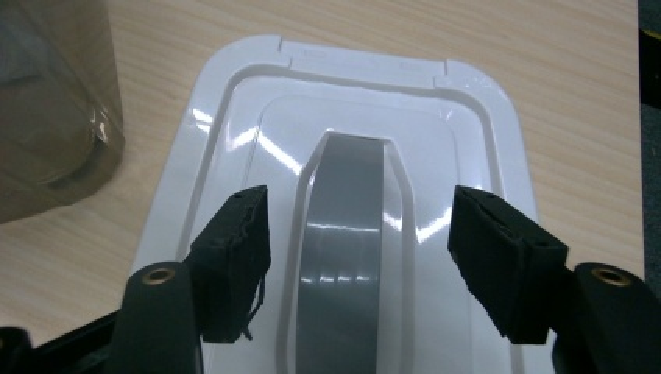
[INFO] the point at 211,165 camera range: 16 cm
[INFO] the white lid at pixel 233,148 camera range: 16 cm
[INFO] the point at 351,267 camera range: 10 cm
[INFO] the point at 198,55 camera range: 19 cm
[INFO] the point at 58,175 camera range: 14 cm
